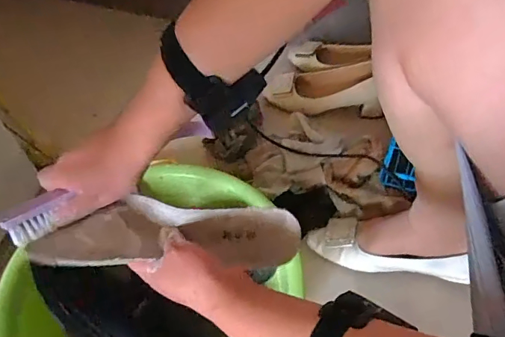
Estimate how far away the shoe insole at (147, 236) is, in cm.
42.3
